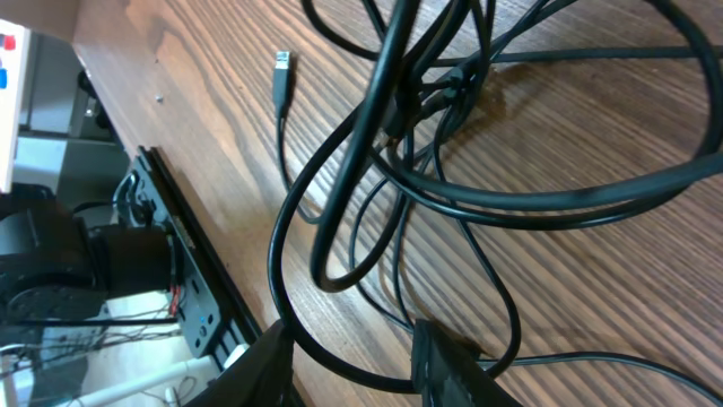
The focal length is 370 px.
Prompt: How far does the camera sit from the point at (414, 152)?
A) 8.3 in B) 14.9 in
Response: A

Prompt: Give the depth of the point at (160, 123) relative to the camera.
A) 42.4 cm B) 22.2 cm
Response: A

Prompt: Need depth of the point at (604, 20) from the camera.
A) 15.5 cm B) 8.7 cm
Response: A

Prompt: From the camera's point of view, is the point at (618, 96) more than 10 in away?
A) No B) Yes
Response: A

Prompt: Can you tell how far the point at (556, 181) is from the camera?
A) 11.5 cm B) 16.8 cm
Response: B

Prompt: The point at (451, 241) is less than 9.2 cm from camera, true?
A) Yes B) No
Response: B

